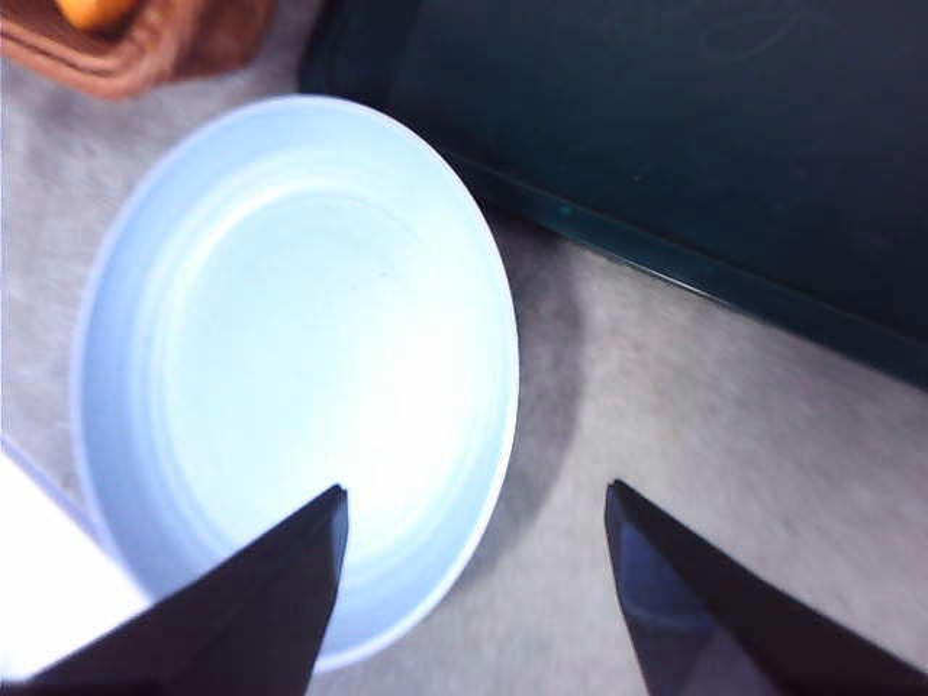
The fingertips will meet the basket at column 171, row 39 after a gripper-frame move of 10.0 centimeters left, 8.8 centimeters up and 13.4 centimeters forward.
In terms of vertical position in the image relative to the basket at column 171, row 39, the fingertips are further down.
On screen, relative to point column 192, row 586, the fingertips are higher.
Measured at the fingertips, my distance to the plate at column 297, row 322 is 15.7 centimeters.
